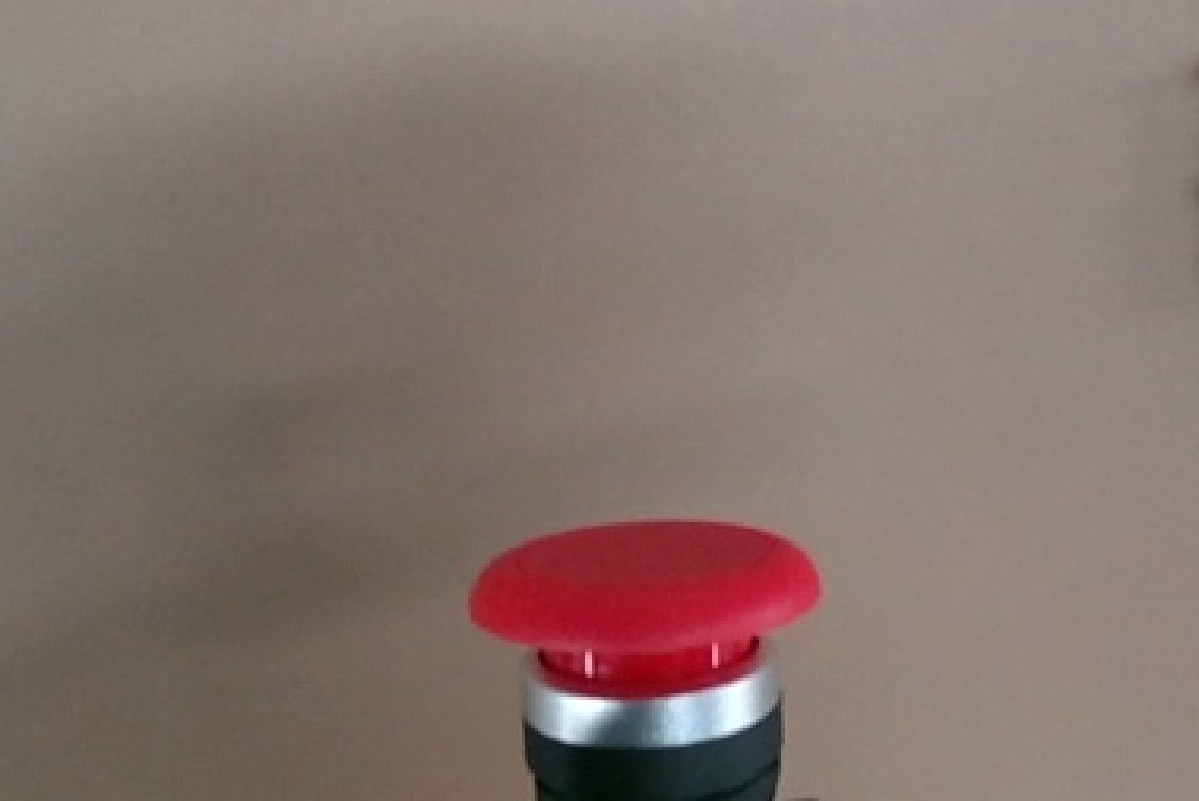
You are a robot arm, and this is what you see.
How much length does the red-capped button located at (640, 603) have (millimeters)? 38
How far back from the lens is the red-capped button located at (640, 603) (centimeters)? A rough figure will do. 13
